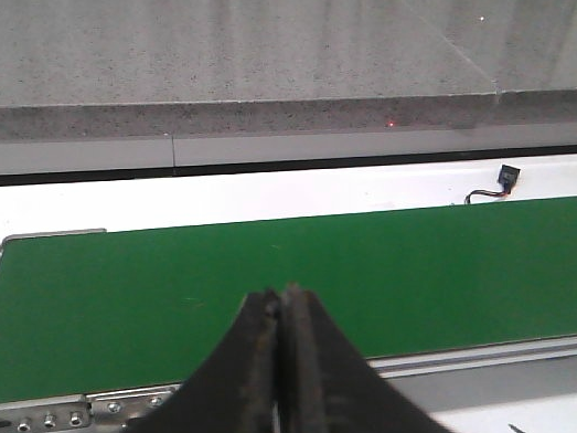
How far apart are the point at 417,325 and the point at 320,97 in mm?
302

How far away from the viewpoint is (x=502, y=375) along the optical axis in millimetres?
436

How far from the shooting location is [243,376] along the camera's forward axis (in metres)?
0.080

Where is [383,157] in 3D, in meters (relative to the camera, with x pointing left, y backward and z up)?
(-0.118, -0.671, 0.073)

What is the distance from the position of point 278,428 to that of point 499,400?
0.365 m

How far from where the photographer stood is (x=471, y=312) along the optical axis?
0.391 metres

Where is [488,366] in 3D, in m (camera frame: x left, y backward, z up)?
(-0.139, -0.384, -0.104)

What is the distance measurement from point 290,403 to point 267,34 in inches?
27.36

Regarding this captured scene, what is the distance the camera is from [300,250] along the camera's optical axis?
17.07 inches

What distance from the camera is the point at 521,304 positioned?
0.399 metres

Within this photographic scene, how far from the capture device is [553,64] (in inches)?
27.46

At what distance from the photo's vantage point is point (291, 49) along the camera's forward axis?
700 millimetres

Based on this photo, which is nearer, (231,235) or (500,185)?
(231,235)

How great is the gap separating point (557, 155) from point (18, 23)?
72.6 centimetres

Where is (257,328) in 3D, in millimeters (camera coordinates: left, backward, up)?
(6, -98, -20)

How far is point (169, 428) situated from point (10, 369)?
0.318 meters

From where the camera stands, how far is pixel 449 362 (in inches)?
14.56

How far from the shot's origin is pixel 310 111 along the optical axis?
59.9 centimetres

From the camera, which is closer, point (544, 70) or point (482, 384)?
point (482, 384)

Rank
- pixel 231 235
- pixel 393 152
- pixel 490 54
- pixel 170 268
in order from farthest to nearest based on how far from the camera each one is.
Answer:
pixel 490 54
pixel 393 152
pixel 231 235
pixel 170 268

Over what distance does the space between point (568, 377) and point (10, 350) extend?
410 millimetres

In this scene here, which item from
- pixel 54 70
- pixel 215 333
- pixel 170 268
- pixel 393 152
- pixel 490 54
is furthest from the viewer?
pixel 490 54

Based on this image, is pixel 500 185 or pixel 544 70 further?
pixel 544 70
